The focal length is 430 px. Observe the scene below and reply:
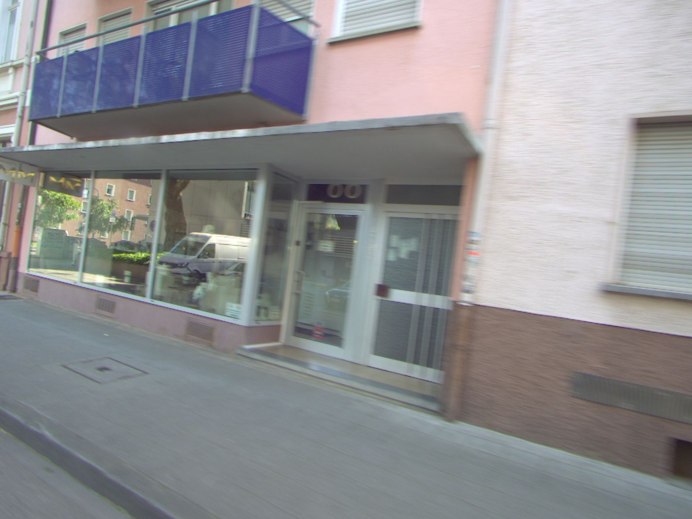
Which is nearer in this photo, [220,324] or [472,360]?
[472,360]

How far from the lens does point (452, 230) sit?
5256mm

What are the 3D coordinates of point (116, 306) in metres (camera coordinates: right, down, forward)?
(-3.95, 0.78, 7.10)

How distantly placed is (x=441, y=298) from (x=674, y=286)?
2272 mm

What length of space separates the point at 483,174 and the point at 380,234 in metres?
1.78

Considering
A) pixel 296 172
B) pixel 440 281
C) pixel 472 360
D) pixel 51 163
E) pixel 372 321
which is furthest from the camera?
pixel 51 163

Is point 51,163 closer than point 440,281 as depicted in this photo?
No

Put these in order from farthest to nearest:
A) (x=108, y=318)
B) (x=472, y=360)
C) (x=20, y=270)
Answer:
(x=20, y=270), (x=108, y=318), (x=472, y=360)

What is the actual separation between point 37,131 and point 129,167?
11.4 feet

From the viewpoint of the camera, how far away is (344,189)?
613cm

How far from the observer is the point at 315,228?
10349 millimetres

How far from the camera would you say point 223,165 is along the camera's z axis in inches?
241

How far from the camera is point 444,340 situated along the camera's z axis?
526 cm

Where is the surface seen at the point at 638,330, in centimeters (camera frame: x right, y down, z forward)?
(244, 58, 371)

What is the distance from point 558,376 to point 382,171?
2973 mm

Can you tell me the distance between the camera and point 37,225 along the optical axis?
8.72 meters

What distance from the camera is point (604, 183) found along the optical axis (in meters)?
3.96

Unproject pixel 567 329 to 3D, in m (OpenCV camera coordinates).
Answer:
(1.99, 0.61, 3.96)

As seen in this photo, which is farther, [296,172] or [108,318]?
[108,318]

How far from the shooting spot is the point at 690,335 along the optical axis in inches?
141

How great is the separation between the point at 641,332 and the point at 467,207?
5.97 ft

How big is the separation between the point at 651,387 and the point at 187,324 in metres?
5.55

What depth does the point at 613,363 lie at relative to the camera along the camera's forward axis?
12.3 ft
